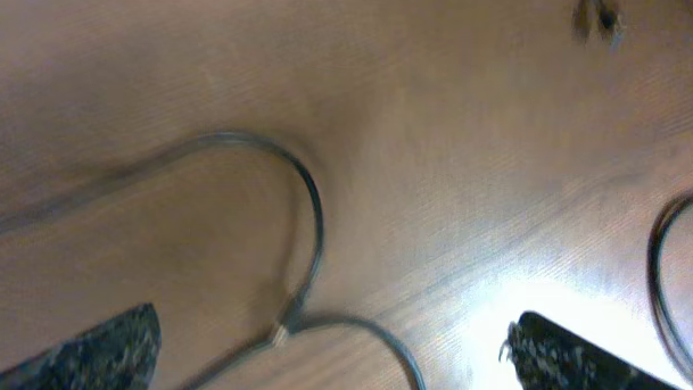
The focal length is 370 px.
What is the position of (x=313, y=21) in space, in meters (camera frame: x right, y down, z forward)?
(-0.026, -0.135, 0.286)

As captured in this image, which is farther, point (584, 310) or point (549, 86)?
point (549, 86)

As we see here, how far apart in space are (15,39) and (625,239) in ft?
1.580

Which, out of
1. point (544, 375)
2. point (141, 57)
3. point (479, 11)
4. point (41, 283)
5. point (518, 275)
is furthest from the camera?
point (479, 11)

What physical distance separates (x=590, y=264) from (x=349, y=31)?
26.9 centimetres

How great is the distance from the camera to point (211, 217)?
25.1 cm

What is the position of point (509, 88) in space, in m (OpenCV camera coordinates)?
(0.136, -0.089, 0.309)

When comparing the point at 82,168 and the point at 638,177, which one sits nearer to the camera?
the point at 82,168

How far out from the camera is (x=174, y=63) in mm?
262

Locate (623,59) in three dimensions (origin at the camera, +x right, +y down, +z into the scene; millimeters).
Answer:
(252, -124, 336)

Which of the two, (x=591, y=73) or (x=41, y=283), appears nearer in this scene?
(x=41, y=283)

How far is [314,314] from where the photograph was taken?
0.254m

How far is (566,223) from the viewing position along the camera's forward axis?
0.300m

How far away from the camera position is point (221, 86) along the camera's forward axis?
0.266 m

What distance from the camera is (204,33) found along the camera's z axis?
0.269 meters

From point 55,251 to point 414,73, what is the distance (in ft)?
0.923

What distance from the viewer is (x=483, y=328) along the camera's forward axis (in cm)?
27.4

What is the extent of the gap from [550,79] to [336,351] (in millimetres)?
285

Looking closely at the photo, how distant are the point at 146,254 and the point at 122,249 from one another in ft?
0.050

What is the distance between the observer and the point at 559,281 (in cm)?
29.1

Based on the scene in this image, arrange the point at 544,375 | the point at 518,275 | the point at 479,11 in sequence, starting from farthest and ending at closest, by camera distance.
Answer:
the point at 479,11
the point at 518,275
the point at 544,375

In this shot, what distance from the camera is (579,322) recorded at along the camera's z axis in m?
0.289
